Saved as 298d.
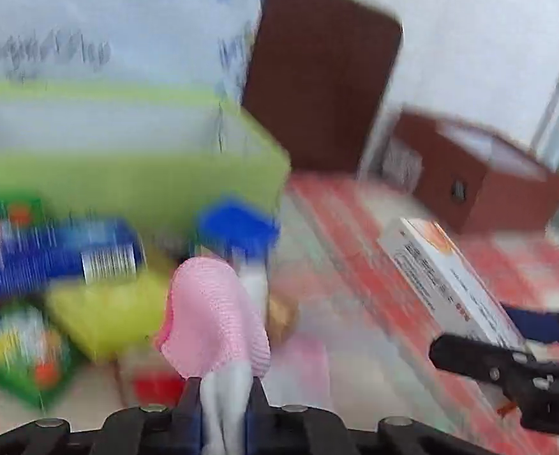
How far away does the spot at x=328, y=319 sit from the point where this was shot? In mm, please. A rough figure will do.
393 mm
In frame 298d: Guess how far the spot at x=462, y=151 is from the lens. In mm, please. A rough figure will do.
580 mm
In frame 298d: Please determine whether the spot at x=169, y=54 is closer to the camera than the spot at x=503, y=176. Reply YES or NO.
YES
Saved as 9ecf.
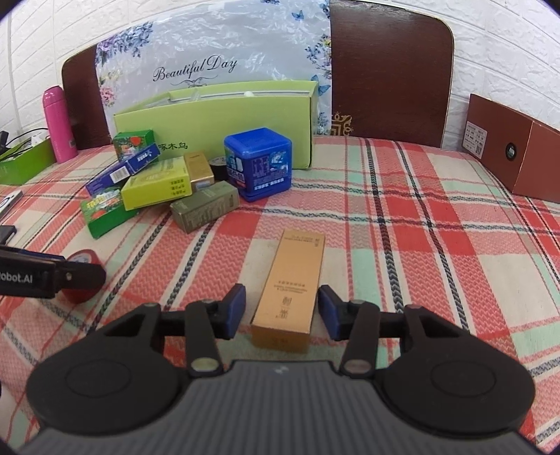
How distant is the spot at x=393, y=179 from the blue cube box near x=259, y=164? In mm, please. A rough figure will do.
162 mm
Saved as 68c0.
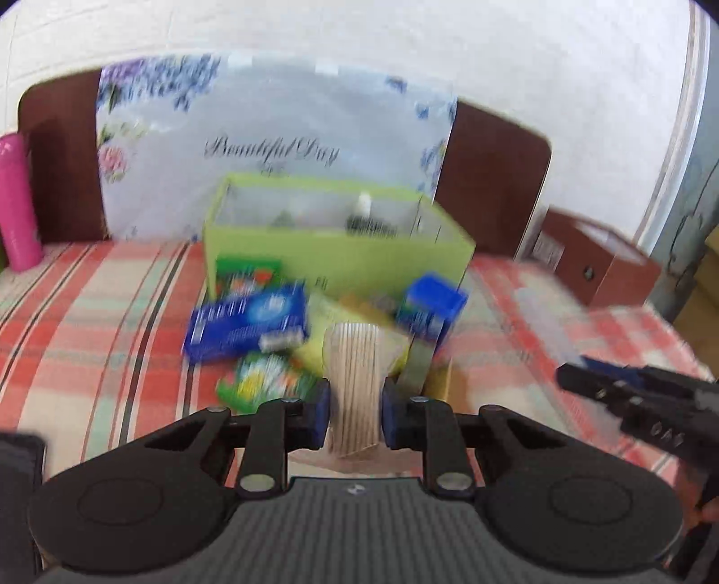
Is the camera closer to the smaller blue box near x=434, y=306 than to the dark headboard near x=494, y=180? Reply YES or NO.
YES
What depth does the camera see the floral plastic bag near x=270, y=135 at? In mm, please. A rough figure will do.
370 mm
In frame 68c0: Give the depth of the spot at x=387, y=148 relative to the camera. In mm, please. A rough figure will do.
415 mm
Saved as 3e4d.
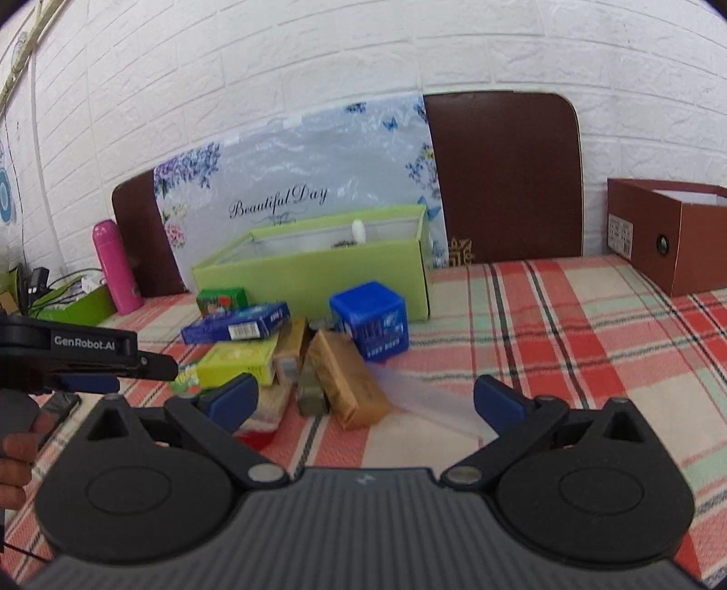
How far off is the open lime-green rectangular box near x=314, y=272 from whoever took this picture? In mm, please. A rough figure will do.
343 mm
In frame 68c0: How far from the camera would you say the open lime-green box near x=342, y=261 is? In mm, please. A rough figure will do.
321 mm
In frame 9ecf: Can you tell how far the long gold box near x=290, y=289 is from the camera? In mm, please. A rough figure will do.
130 mm
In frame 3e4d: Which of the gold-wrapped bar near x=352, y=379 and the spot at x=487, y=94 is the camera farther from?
the spot at x=487, y=94
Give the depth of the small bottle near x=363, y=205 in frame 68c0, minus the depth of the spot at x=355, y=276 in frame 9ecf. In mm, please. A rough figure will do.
269 mm
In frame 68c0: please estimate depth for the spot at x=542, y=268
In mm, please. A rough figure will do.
551 mm
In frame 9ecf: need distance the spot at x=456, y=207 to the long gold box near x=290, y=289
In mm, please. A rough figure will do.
226 mm
